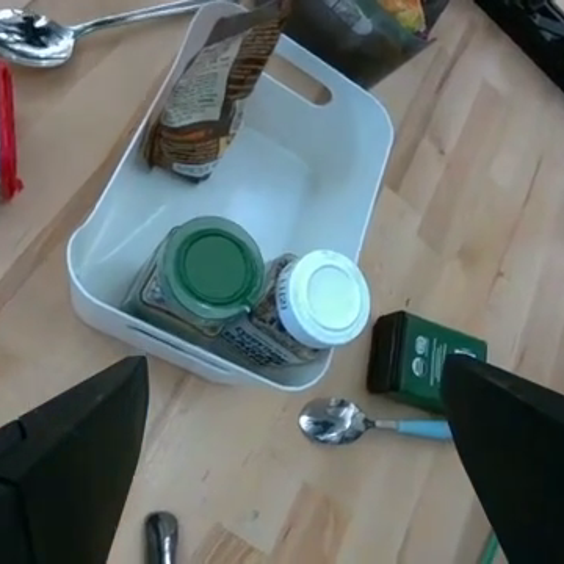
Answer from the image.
Between the bin seen at 287,176 and the white lid seen at 323,298, which sits closer to the robot's fingertips?
the white lid
The gripper should line up with the green lid seen at 213,262; which way should it move sideways?
left
Does the green lid seen at 213,262 need to move down or up in the image so that it reaches the bin seen at 287,176?
up
Would carrying the bin seen at 287,176 to the green lid seen at 213,262 move it farther from the camera or closer to the camera?
closer
